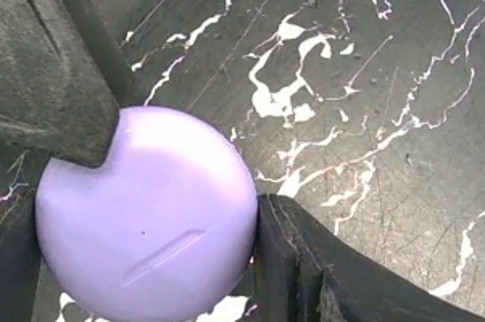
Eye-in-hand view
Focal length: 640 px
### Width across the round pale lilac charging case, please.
4.7 cm

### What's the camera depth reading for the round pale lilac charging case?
13.1 cm

